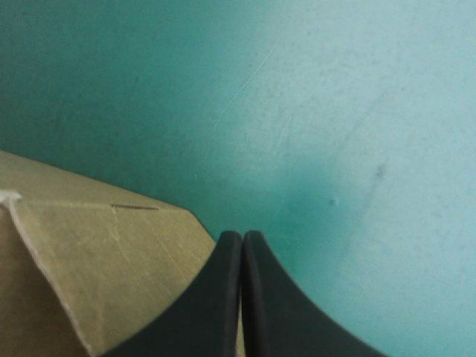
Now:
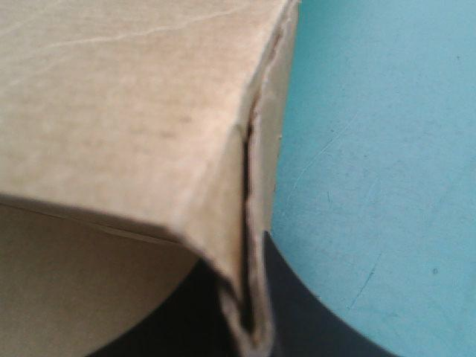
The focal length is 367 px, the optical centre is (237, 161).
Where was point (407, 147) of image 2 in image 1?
[325, 92]
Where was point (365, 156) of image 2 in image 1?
[284, 104]
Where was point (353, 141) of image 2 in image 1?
[273, 88]
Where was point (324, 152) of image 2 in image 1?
[245, 102]
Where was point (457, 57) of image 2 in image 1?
out of view
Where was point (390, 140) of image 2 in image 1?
[309, 85]
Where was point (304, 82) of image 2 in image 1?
[224, 16]
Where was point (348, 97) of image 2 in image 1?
[270, 34]
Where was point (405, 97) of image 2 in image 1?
[328, 31]
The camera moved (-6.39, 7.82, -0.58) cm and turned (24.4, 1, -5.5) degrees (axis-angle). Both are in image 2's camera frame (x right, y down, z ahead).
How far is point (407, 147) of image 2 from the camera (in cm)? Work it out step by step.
In image 1: (325, 92)
Lens distortion: small
With the camera's turn undone = (325, 92) rotated by (-24.4, -1, 5.5) degrees = (318, 259)
Parallax in y = 259 - 147 = 112 px
Pixels from centre = 259 - 161 = 98 px
Depth = (focal length * move down - pixels from centre * move ahead) / parallax = (367 * 7.82 - 98 * (-0.58)) / 112 = (2869.94 - (-56.84)) / 112 = 2926.78 / 112 = 26.1 cm
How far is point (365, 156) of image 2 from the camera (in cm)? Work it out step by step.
In image 1: (284, 104)
Lens distortion: small
With the camera's turn undone = (284, 104) rotated by (-24.4, -1, 5.5) degrees = (276, 268)
Parallax in y = 268 - 156 = 112 px
Pixels from centre = 268 - 161 = 107 px
Depth = (focal length * move down - pixels from centre * move ahead) / parallax = (367 * 7.82 - 107 * (-0.58)) / 112 = (2869.94 - (-62.06)) / 112 = 2932 / 112 = 26.2 cm
